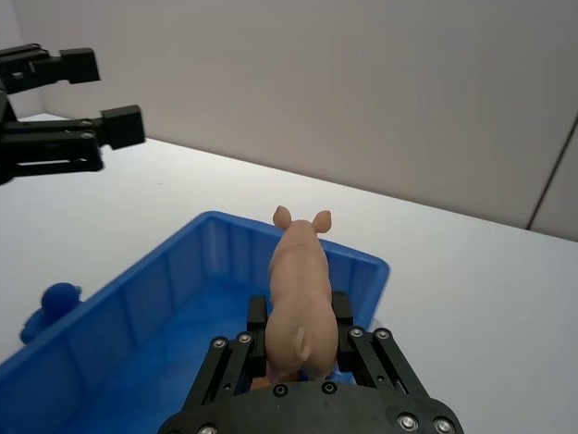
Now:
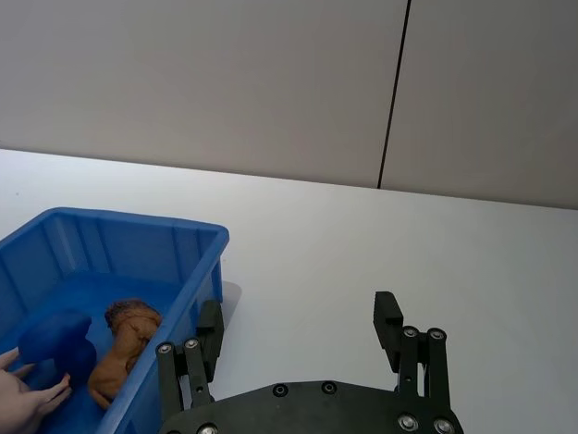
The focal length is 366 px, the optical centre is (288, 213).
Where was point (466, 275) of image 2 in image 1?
out of view
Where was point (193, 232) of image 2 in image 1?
[350, 260]
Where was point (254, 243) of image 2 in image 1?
[392, 274]
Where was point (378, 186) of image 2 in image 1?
[528, 227]
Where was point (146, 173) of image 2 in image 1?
[276, 177]
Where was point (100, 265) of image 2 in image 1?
[241, 272]
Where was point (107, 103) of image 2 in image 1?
[249, 104]
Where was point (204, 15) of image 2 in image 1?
[366, 24]
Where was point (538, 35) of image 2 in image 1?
out of view
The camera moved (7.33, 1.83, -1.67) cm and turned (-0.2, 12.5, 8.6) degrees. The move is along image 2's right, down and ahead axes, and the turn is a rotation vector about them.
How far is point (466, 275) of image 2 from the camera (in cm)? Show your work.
Match in image 1: out of view, so can't triangulate
Depth: about 39.3 cm
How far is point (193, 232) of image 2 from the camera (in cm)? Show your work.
Match in image 1: (350, 260)
Lens distortion: small
Corrected for the turn = (350, 260) rotated by (0.2, -12.5, -8.6) degrees = (276, 254)
Disparity in x = 276 - 193 = 83 px
Pixels from centre = 276 - 288 = -12 px
Depth = (focal length * move right - pixels from centre * move ahead) / disparity = (366 * 7.33 - (-12) * (-1.67)) / 83 = (2682.78 - 20.04) / 83 = 2662.74 / 83 = 32.1 cm
